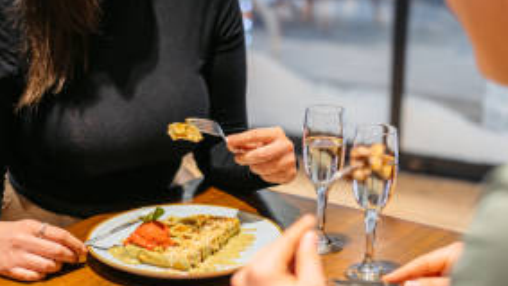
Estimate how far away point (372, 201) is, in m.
1.325
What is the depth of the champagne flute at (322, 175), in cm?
139.6
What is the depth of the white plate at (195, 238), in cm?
145.1
